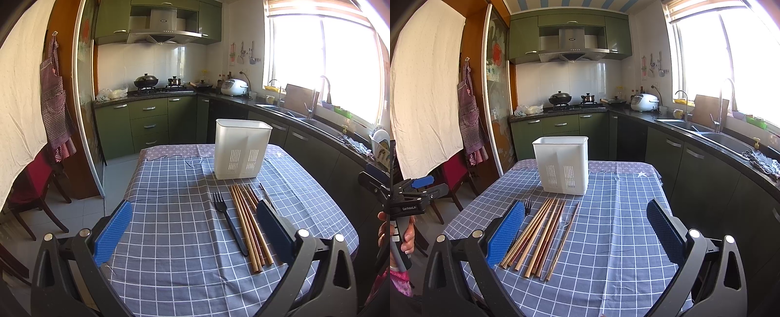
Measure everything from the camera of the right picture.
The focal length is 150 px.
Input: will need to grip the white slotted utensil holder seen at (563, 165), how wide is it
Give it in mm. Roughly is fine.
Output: roughly 142 millimetres
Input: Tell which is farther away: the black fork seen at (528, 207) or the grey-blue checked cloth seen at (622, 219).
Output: Farther: the black fork
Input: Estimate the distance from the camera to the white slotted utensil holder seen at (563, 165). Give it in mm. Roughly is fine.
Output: Maybe 389 millimetres.
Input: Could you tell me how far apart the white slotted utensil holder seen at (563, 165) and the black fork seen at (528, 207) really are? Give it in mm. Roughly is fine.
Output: They're about 153 millimetres apart.
